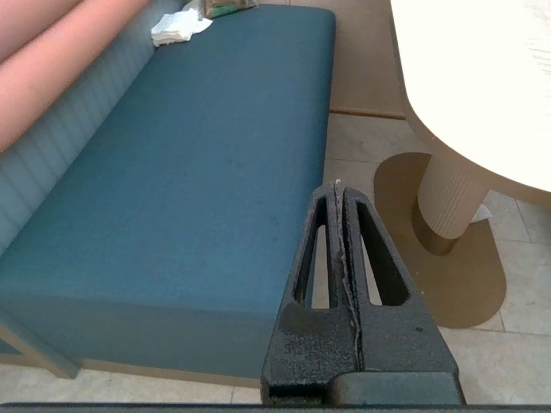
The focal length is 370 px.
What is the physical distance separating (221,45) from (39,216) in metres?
0.716

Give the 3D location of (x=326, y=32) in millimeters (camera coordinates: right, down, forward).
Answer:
(170, -571, 1232)

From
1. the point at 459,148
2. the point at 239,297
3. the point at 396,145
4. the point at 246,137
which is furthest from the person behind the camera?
the point at 396,145

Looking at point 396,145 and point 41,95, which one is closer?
point 41,95

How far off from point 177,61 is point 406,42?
0.753 meters

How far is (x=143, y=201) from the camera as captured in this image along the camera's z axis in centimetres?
72.6

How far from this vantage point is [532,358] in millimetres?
983

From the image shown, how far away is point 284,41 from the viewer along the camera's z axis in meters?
1.158

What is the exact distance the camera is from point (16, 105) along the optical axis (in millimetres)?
588

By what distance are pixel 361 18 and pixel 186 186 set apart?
1.065 metres

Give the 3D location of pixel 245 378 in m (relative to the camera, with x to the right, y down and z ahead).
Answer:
(-0.067, 0.393, 0.865)

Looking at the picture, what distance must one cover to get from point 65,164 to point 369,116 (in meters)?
1.298

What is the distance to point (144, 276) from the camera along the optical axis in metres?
0.618

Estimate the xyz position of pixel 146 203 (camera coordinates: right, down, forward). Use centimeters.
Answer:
(-23.8, -0.7, 72.4)

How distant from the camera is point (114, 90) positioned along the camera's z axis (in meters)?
0.956

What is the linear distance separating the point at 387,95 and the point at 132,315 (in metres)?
1.412

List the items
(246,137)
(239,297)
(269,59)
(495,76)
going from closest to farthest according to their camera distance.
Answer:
(495,76), (239,297), (246,137), (269,59)

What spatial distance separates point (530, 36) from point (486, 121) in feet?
0.893

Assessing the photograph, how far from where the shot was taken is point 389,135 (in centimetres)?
162.4

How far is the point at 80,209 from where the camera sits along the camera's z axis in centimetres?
72.0

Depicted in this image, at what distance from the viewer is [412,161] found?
1.474 meters

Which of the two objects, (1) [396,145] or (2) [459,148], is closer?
(2) [459,148]

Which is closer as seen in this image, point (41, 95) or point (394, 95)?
point (41, 95)
